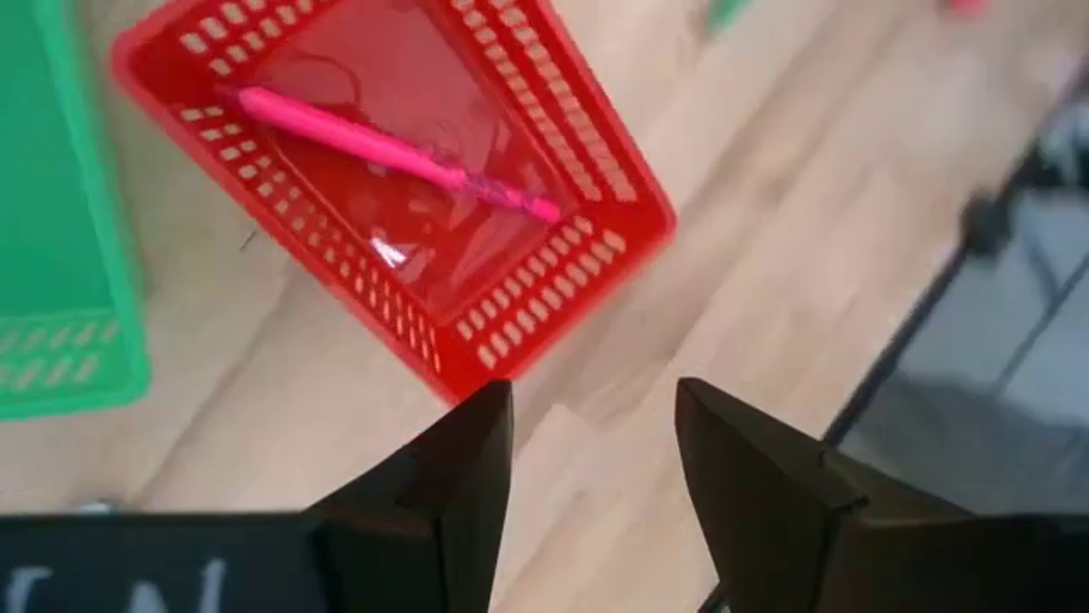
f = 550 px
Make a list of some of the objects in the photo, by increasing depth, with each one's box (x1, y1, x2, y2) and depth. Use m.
1. green plastic basket: [0, 0, 150, 419]; 0.187 m
2. pink pen: [237, 87, 562, 223]; 0.190 m
3. red plastic basket: [114, 0, 674, 402]; 0.248 m

